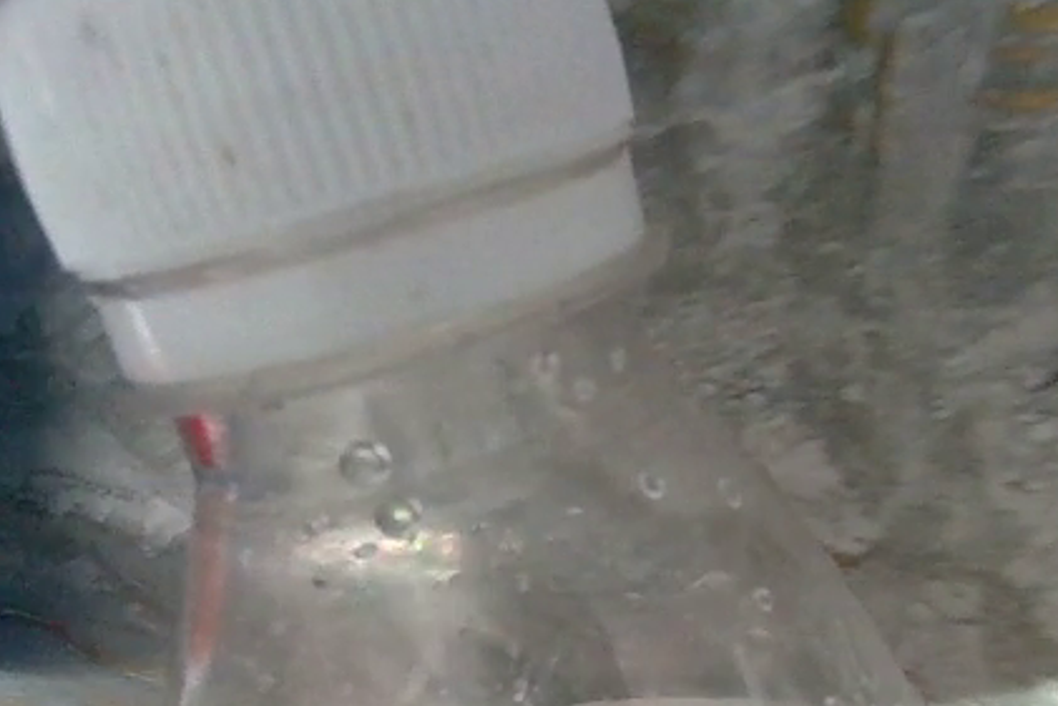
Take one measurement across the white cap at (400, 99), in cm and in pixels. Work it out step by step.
Real size ~ 3.6 cm
Opposite edges: (31, 198), (616, 42)
Apparent size = sqrt((616 - 31)**2 + (198 - 42)**2) = 605 px
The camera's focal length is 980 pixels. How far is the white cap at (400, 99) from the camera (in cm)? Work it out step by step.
Distance = focal length * real size / apparent size = 980 * 3.6 / 605 = 5.8 cm
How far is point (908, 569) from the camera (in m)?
0.100
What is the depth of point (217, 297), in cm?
6.0
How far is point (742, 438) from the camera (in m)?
0.096
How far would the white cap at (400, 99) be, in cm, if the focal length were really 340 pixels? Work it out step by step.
Distance = focal length * real size / apparent size = 340 * 3.6 / 605 = 2.0 cm
